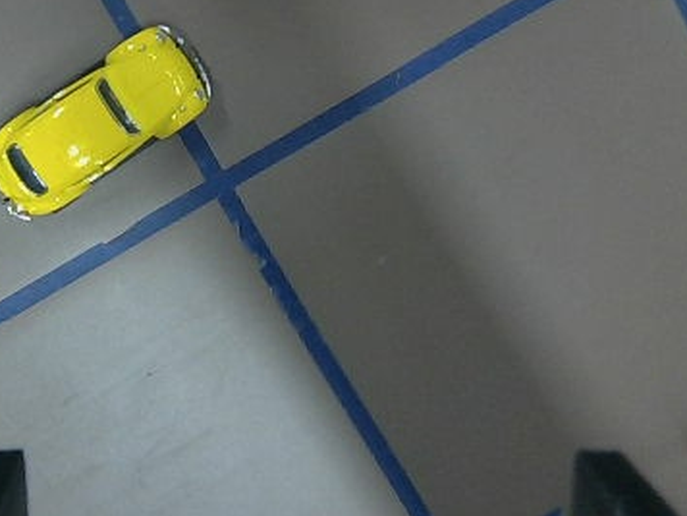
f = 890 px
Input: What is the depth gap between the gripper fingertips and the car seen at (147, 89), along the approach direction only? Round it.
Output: About 24 centimetres
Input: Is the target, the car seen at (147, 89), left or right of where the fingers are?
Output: Left
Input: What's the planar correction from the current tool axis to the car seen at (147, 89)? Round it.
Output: Left 5 centimetres / up 6 centimetres
